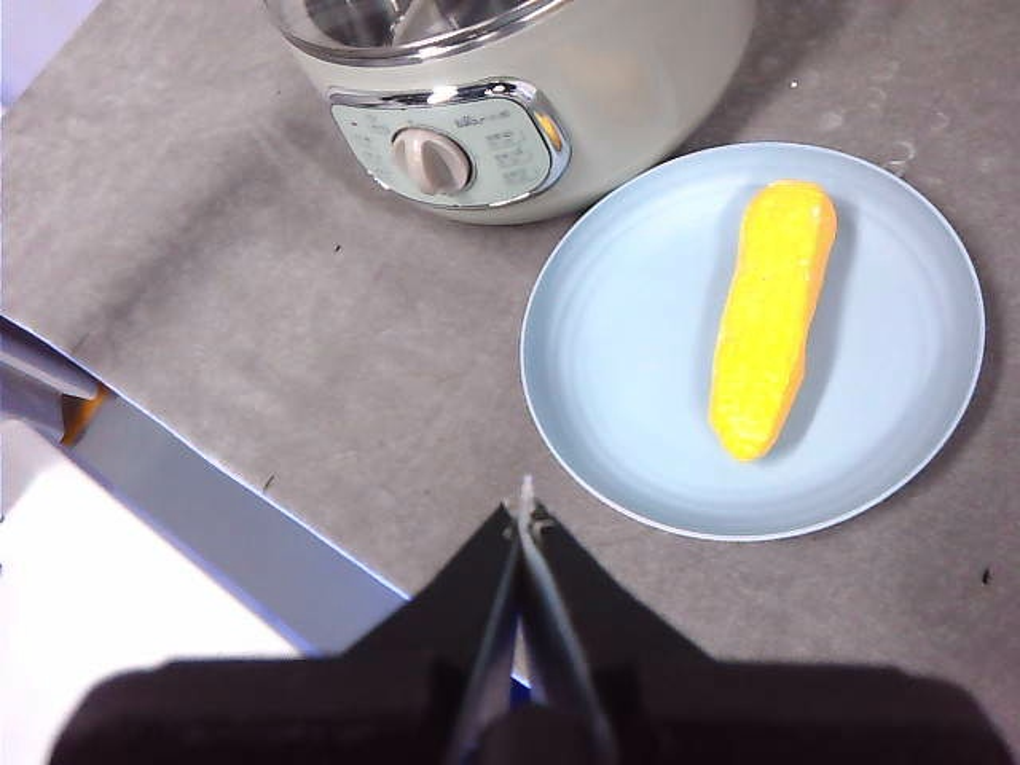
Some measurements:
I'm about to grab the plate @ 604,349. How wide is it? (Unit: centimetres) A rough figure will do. 20 cm
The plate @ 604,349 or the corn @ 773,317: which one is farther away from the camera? the plate
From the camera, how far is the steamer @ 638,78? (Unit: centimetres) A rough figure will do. 33 cm
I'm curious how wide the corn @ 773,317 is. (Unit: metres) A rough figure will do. 0.04 m
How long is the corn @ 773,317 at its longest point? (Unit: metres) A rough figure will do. 0.13 m
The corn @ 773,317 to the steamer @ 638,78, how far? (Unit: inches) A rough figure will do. 5 in
